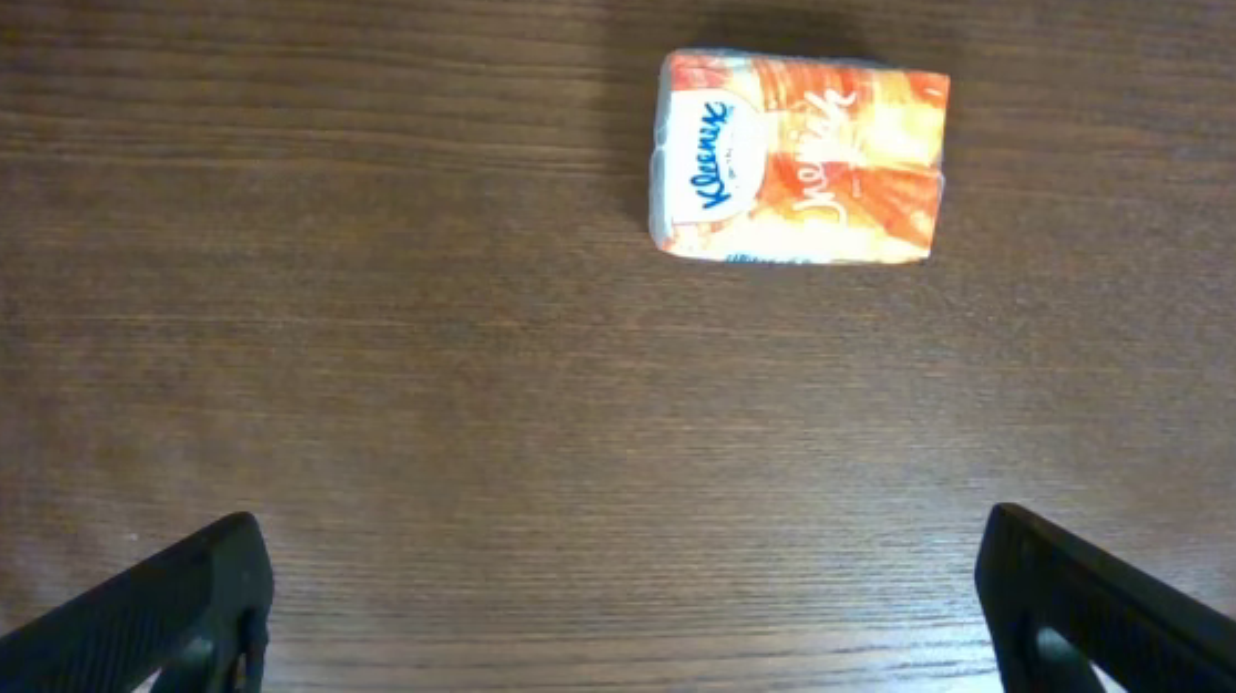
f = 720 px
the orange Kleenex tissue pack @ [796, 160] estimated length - 76 mm
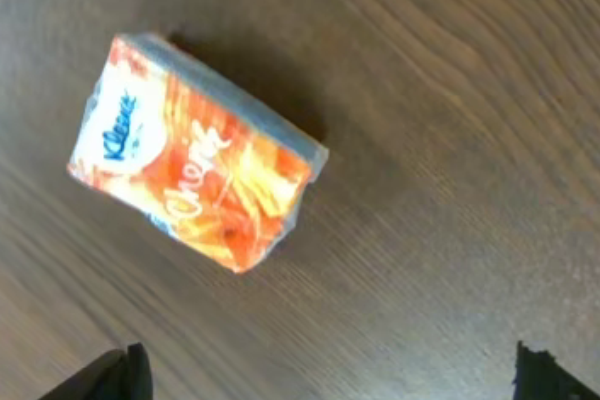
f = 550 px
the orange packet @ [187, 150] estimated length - 76 mm
